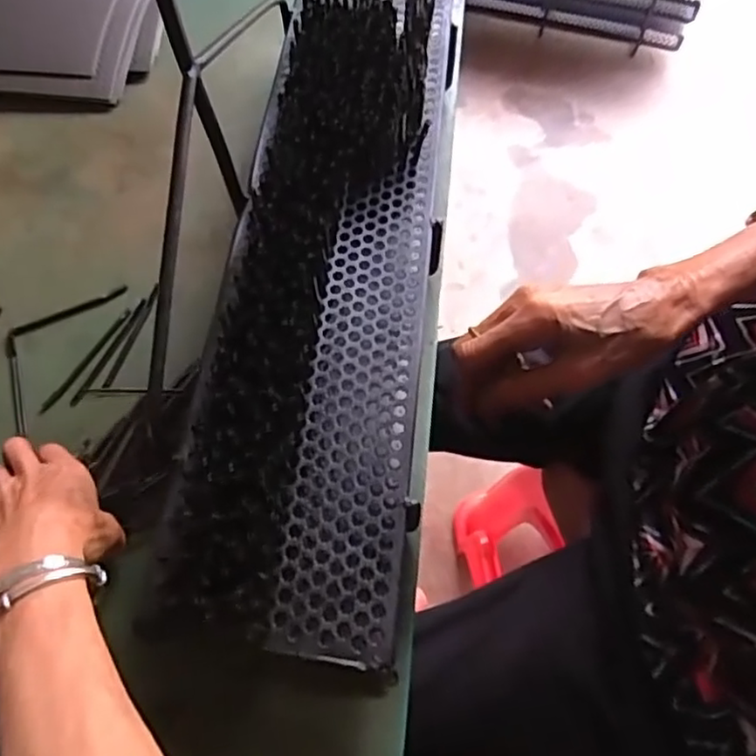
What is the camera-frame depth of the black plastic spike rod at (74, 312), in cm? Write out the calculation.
Edge pixels: (6, 337), (127, 290)
True span parallel to the image plane ≈ 11.2 cm
Span in pixels = √((127 − 6)² + (337 − 290)²) = 130 px
Focal length ≈ 650 px
Depth = focal length × true span / span in pixels = 650 × 11.2 / 130 = 56.0 cm
